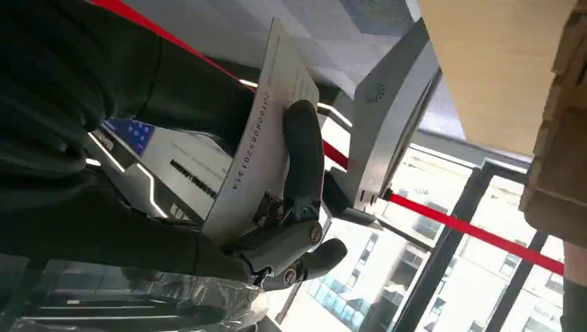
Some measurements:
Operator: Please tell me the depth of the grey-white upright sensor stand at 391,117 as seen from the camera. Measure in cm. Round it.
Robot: 122cm
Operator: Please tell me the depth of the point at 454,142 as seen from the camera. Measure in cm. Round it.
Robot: 310cm
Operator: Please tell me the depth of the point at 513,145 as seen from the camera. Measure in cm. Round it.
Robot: 46cm
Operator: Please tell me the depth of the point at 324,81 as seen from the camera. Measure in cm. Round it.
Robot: 307cm
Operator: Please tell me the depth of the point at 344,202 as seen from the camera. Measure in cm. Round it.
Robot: 116cm
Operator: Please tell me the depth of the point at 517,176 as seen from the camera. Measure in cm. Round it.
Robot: 290cm
